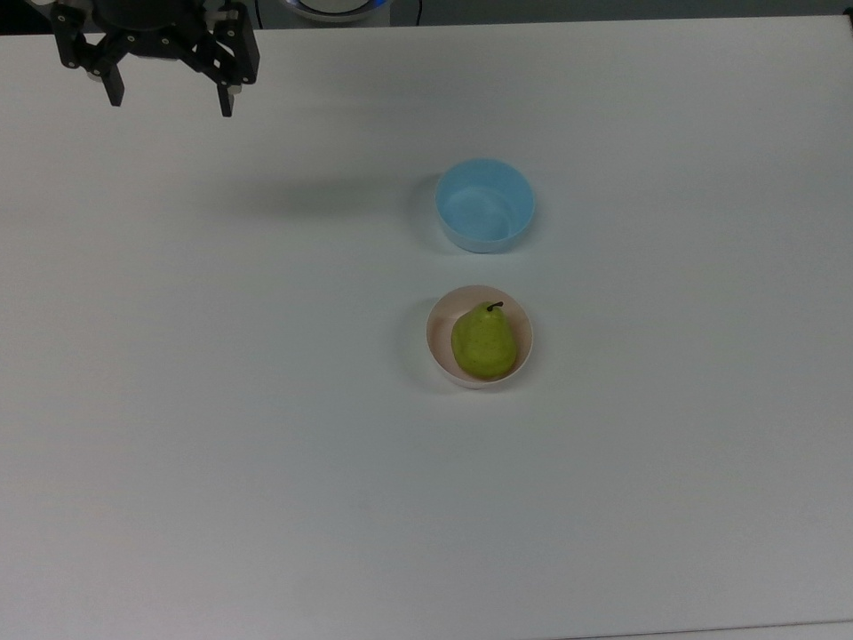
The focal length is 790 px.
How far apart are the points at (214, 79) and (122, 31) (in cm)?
7.6
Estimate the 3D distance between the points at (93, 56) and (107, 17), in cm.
8.3
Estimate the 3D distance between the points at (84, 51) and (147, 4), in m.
0.116
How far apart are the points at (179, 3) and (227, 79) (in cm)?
8.3
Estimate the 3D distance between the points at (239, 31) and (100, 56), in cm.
11.4
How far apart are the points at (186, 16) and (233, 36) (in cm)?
3.6
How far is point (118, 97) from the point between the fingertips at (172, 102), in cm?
4.4
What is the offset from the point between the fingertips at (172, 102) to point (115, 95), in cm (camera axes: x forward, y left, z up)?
-1.5, 4.3, 0.2
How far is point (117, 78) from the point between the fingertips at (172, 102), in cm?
4.7
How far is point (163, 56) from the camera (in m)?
0.617
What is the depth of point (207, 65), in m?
0.617
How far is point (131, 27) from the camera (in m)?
0.558
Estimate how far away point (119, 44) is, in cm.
60.0
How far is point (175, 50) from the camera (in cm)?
59.9
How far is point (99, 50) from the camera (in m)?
0.635
